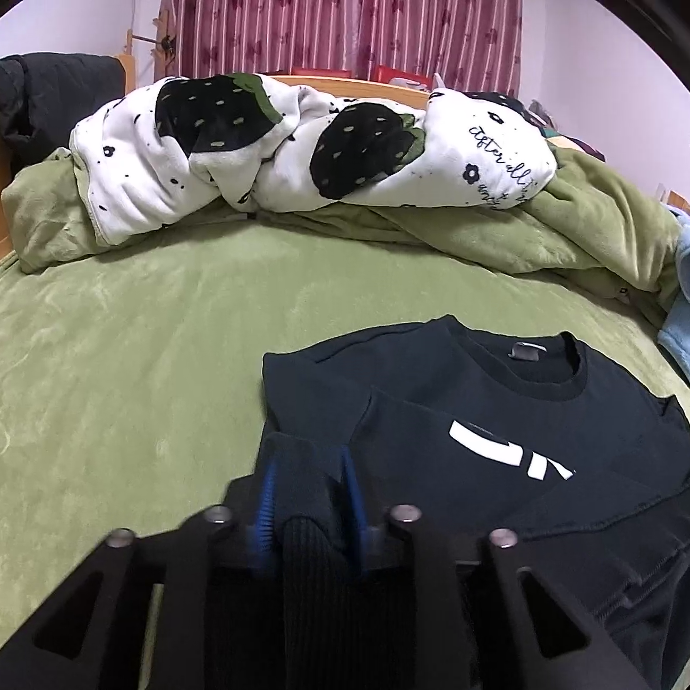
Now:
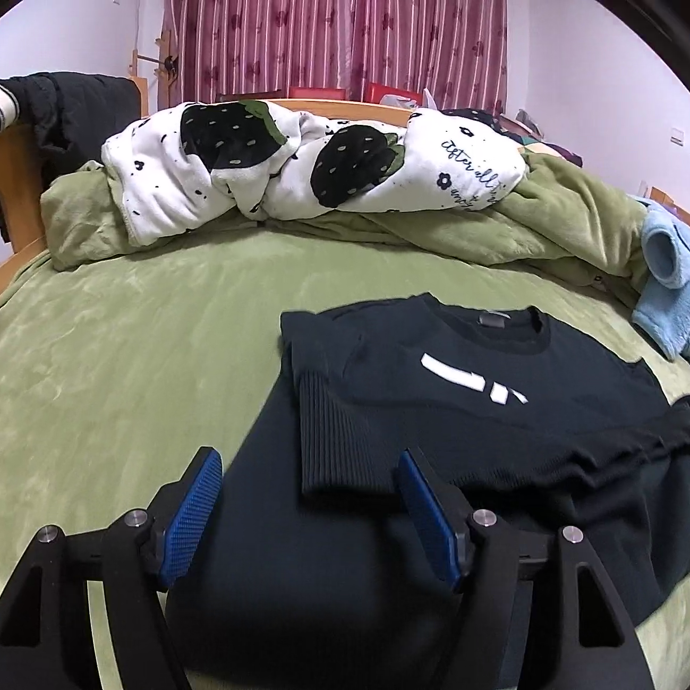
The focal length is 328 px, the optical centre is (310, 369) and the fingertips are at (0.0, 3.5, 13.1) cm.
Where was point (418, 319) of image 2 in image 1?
[439, 353]
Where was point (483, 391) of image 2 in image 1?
[520, 465]
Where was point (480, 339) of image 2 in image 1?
[513, 382]
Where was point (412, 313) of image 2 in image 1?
[432, 344]
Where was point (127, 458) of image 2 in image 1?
[77, 546]
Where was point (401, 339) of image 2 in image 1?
[419, 384]
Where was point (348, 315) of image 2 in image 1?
[354, 348]
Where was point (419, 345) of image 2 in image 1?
[442, 393]
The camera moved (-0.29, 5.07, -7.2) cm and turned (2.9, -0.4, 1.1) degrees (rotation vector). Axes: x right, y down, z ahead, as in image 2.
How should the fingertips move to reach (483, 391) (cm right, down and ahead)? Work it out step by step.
Match in image 1: (520, 465)
Lens distortion: too large to triangulate
Depth by eye: about 24.5 cm
Right of the camera: about 14.4 cm
Down from the camera: about 1.8 cm
Offset = (right, down, depth) - fingertips = (14.4, 1.8, 24.5) - (0.0, 3.5, 13.1) = (14.4, -1.7, 11.4) cm
Is that point where the fingertips would close? no
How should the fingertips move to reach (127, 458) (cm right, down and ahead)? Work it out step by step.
Match in image 1: (77, 546)
Lens distortion: too large to triangulate
Depth by eye: about 20.4 cm
Right of the camera: about -13.2 cm
Down from the camera: about 6.4 cm
Offset = (right, down, depth) - fingertips = (-13.2, 6.4, 20.4) - (0.0, 3.5, 13.1) = (-13.2, 2.9, 7.3) cm
Is that point where the fingertips would close? no
